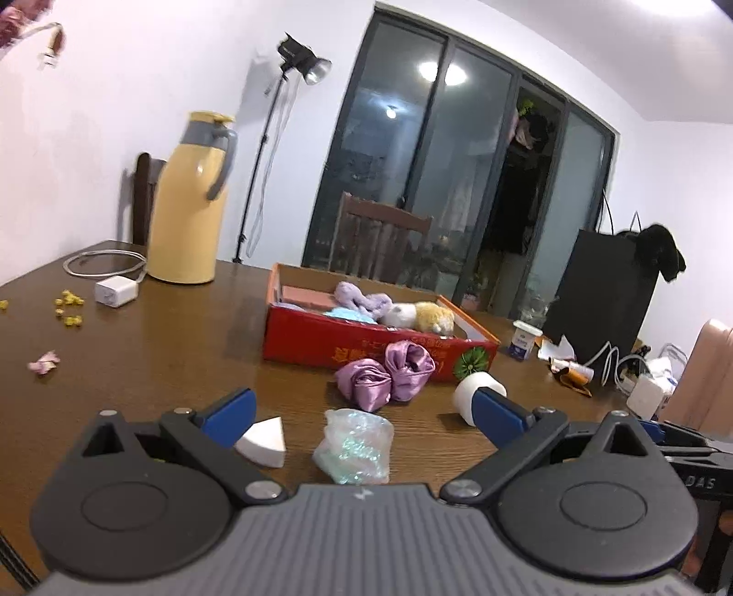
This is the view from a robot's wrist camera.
| the red cardboard box at 321,337 distance to camera | 15.8 inches |
| point 465,426 camera distance | 14.6 inches |
| purple scrunchie in view | YES |
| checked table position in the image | Checked table not found |
| distance camera to the yellow thermos | 19.8 inches |
| deeper of point 558,272 and point 161,279 | Point 558,272 |
| the crumpled iridescent bag distance from viewpoint | 9.2 inches |
